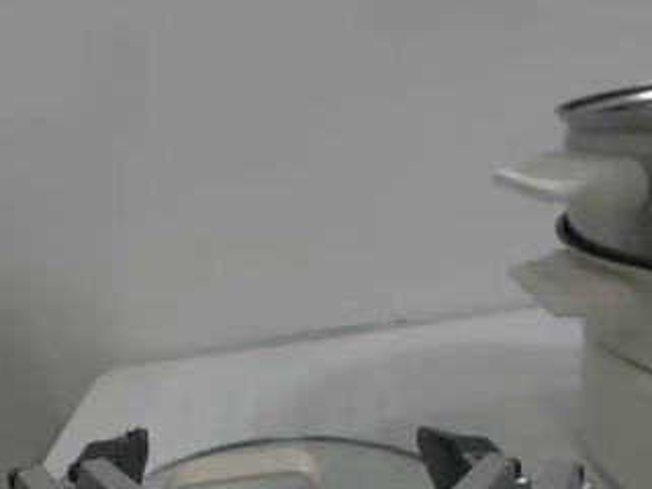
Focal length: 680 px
range offset the point at [140, 264] behind the point at [417, 373] (inches) = 4
the point at [101, 246] camera range (inches) = 27
lens-to-point at [299, 193] distance (inches) = 27
